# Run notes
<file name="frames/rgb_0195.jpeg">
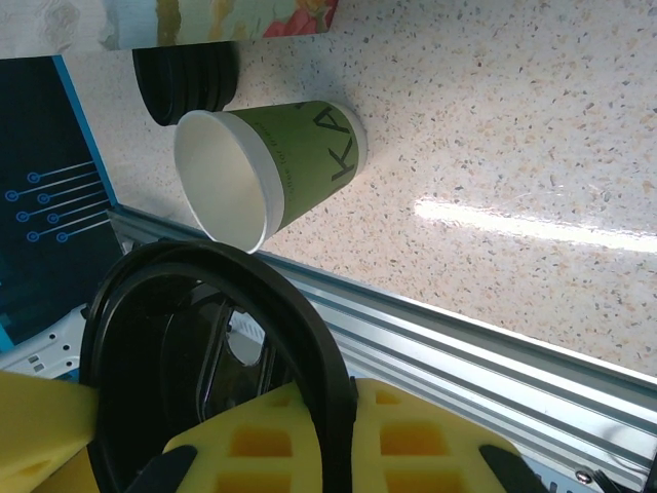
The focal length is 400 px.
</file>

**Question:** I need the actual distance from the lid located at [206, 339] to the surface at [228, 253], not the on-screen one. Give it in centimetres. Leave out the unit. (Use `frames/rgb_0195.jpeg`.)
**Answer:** 5.2

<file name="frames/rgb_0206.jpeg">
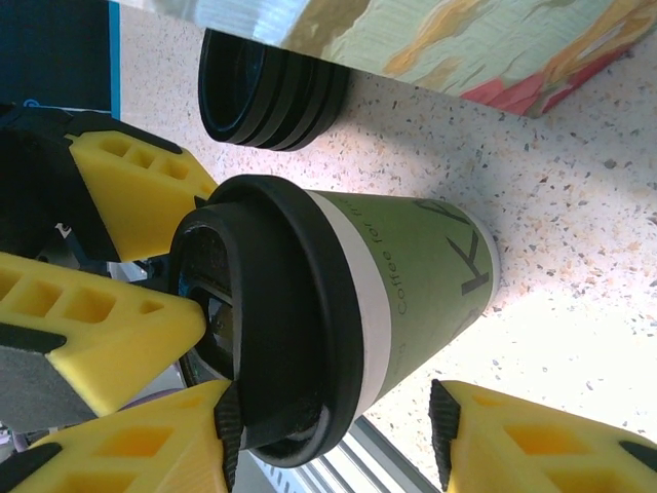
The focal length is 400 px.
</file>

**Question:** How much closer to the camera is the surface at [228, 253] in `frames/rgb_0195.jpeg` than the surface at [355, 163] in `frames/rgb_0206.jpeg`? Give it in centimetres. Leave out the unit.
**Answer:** 14.7

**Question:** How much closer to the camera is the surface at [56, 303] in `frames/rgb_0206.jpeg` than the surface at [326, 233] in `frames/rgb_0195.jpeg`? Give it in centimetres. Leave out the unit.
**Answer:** 25.8

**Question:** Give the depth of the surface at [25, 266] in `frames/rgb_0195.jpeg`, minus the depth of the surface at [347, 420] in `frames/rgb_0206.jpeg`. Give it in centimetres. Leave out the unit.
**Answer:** 58.2

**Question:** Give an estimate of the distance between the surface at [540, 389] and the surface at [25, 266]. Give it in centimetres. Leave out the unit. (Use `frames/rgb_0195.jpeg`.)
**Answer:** 78.1

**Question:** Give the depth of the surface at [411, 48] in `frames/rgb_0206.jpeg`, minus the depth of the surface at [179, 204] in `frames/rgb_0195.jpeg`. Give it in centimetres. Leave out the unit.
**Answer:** -44.3

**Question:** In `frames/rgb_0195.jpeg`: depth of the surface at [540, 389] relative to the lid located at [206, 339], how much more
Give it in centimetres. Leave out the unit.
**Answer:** 15.0

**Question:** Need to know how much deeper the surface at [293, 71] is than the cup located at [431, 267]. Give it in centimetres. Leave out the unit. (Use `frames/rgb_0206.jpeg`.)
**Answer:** 6.4

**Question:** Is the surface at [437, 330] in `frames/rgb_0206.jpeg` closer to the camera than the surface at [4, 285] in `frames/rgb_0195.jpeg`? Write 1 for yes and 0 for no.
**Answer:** 1

